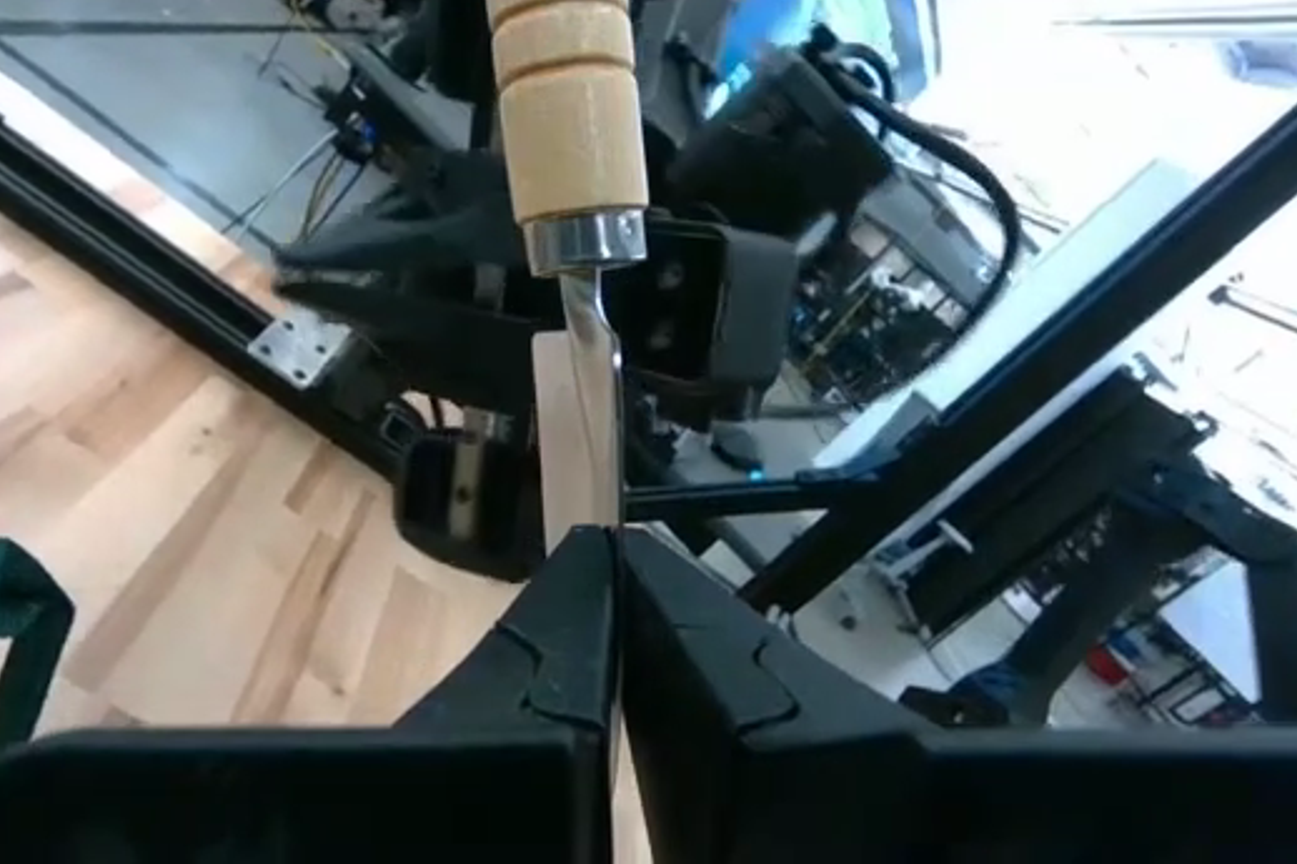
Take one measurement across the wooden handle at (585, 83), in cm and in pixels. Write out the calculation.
Physical size ≈ 1.7 cm
Edge pixels: (501, 93), (633, 78)
Apparent size = sqrt((633 - 501)^2 + (93 - 78)^2) = 133 px
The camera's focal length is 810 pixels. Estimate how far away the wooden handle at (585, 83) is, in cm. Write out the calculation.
Distance = focal length * physical size / apparent size = 810 * 1.7 / 133 = 10.4 cm
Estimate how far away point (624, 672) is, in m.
0.091
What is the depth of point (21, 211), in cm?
54.5
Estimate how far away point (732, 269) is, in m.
0.234
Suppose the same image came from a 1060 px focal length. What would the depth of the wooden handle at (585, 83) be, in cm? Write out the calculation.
Distance = focal length * physical size / apparent size = 1060 * 1.7 / 133 = 13.5 cm
